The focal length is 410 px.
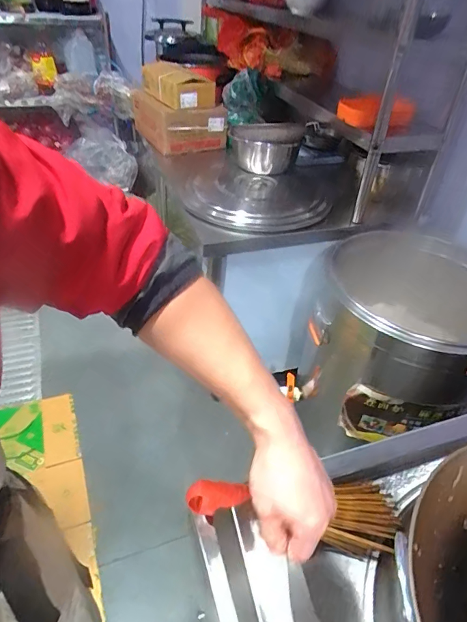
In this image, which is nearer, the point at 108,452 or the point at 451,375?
the point at 451,375

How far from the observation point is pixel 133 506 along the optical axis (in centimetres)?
138.5

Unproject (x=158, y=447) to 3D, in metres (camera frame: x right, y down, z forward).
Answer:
(-0.277, 0.500, 1.517)

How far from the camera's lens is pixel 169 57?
199.7cm

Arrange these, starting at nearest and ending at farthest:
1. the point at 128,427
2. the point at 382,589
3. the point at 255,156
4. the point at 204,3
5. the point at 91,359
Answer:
the point at 382,589
the point at 255,156
the point at 128,427
the point at 91,359
the point at 204,3

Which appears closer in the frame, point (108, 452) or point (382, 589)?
point (382, 589)

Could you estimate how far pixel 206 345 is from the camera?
389 mm

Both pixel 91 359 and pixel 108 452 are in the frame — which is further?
pixel 91 359

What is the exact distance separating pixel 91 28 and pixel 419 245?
191.9 cm

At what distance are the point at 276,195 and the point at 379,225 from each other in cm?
37.5

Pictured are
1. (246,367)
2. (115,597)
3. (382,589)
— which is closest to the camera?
(246,367)

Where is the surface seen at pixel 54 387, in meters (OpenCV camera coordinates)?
(-0.737, 0.314, 1.708)

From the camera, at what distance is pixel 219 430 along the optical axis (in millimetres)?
1492

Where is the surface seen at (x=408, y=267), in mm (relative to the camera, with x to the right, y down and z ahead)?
(526, -130, 1242)

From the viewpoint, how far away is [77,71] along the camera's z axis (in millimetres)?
1988

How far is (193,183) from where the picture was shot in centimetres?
144.4

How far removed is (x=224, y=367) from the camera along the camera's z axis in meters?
0.39

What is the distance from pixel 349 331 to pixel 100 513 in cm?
101.5

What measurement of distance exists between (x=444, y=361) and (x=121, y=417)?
117.5 centimetres

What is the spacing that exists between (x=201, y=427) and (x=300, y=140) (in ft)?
3.52

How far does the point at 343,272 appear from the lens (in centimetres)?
142.0

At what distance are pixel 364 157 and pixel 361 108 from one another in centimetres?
14.0

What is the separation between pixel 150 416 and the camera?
1.59 meters
